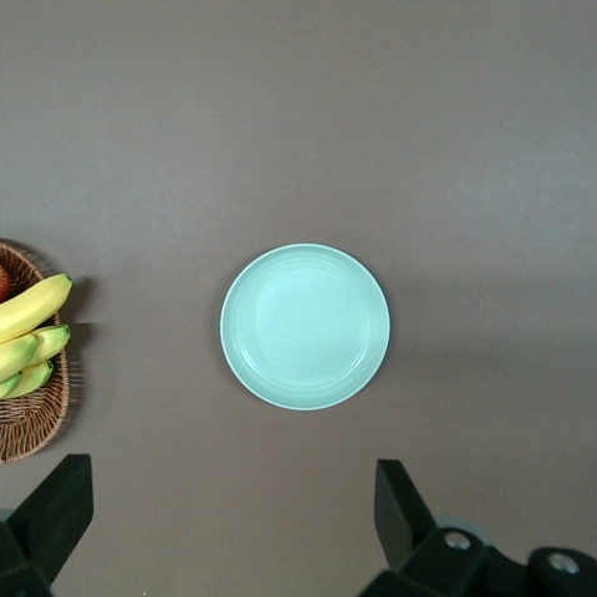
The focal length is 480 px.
fingertip plane to the pale mint-green plate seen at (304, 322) (millimeters):
424
the pale mint-green plate left-right offset from the fingertips (millimeters; use signs: + is right):
57
